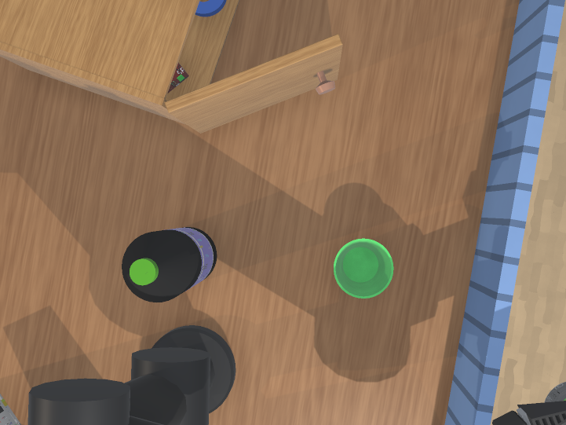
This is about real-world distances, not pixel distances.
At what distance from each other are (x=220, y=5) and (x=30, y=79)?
1.049ft

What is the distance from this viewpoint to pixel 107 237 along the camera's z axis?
3.906 feet

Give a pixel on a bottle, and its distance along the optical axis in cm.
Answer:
[168, 262], 91.3 cm

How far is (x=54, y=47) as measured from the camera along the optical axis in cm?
93.2

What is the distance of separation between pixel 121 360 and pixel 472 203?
589 millimetres

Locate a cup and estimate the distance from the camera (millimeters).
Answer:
(363, 268), 1169 millimeters

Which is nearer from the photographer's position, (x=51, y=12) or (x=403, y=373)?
(x=51, y=12)

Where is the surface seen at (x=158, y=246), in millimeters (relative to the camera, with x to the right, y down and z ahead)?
(-149, 40, 922)

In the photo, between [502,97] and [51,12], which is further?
[502,97]

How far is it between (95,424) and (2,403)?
0.497 metres

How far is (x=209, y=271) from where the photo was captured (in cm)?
113.3

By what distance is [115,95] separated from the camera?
3.460ft

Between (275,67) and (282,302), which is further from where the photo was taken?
(282,302)

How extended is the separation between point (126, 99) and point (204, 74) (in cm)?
16.1

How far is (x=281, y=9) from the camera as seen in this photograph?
46.34 inches

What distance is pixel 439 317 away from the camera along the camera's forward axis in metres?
1.168

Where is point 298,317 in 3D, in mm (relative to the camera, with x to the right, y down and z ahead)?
(24, 161, 1178)

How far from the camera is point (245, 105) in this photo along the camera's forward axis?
42.69 inches

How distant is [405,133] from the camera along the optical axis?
3.836ft
